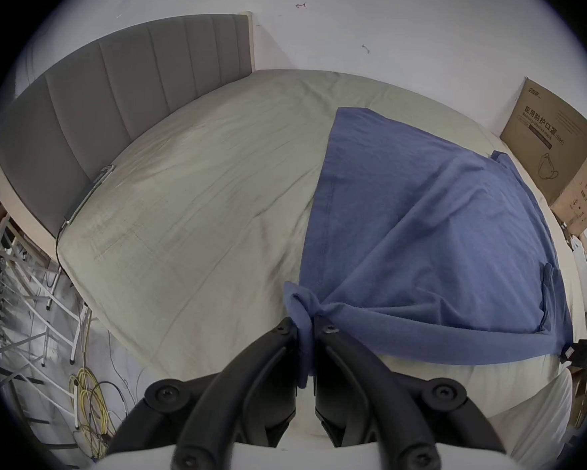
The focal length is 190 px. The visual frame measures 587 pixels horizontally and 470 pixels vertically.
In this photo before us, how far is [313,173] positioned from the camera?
0.743 feet

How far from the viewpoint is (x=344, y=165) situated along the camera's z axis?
0.239 m

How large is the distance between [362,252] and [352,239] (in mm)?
17

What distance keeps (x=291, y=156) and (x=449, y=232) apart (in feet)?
0.746

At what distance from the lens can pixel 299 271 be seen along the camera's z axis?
154mm

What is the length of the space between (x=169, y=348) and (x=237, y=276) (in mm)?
88

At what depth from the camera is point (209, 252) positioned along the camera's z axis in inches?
6.50

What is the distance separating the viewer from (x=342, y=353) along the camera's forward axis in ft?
0.216

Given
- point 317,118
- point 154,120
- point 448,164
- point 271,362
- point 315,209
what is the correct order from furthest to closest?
point 154,120 > point 317,118 > point 448,164 > point 315,209 > point 271,362

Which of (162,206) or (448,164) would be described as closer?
(162,206)

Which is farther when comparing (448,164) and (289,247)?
(448,164)

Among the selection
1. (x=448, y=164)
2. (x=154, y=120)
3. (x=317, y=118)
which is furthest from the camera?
(x=154, y=120)

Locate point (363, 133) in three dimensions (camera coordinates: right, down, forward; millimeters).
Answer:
(124, -184, 297)

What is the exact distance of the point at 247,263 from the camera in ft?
0.520

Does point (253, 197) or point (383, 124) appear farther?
point (383, 124)

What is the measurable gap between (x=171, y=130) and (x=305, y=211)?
0.407 meters

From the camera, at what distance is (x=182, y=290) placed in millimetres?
144

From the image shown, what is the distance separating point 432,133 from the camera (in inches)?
13.31

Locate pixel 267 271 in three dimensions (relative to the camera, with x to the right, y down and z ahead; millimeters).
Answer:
(-21, 30, 154)

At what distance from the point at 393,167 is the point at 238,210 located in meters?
0.219

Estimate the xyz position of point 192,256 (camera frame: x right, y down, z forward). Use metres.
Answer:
(-0.095, 0.020, 0.163)

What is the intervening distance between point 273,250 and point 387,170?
0.194 metres

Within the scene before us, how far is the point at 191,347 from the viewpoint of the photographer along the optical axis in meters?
0.118
